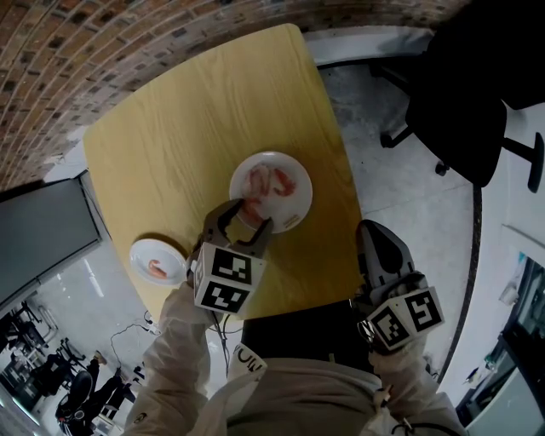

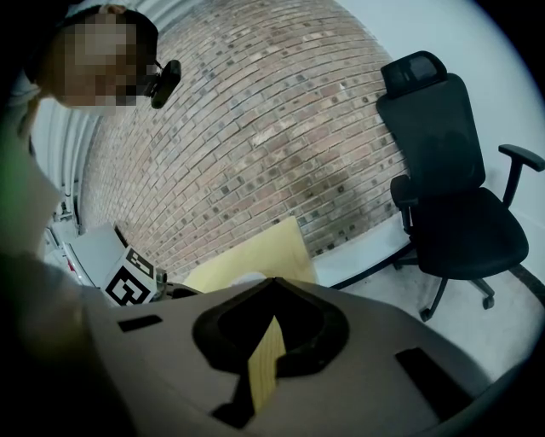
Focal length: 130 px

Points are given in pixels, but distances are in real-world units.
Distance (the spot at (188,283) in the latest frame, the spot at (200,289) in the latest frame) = 17 centimetres
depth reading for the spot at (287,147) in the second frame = 57 centimetres
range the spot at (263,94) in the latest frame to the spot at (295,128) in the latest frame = 24 centimetres
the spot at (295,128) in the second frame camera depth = 54 centimetres
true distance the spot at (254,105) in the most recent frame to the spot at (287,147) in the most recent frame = 27 centimetres
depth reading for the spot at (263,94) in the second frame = 48 centimetres
